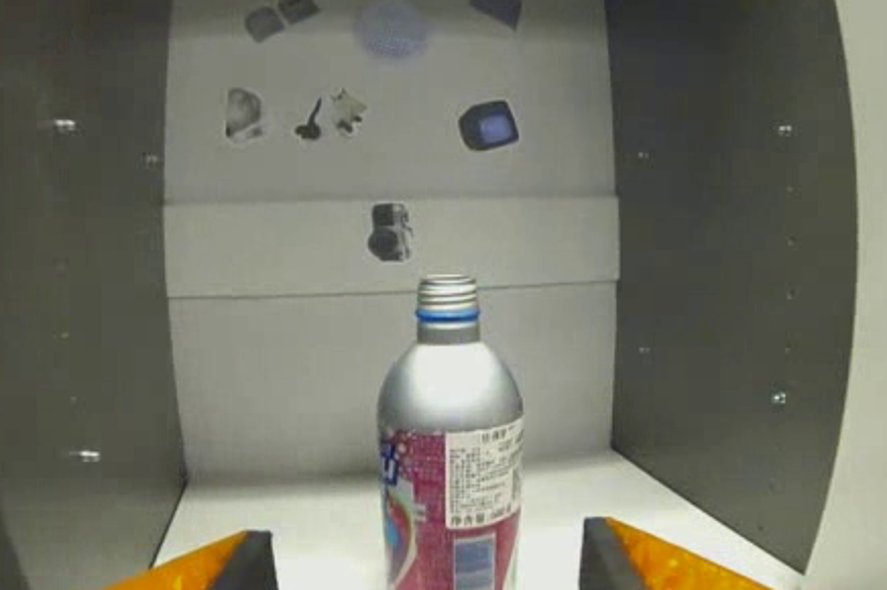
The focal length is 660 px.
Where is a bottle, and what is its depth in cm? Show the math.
Position in the image: (450, 414)
Edges: (381, 460), (519, 460)
Size in pixels = 519 - 381 = 138 px
Actual size ≈ 5.6 cm
Depth = focal length * actual size / size in pixels = 660 * 5.6 / 138 = 26.8 cm
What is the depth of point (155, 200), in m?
0.428
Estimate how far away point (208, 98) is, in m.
0.461
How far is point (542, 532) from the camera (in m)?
0.380
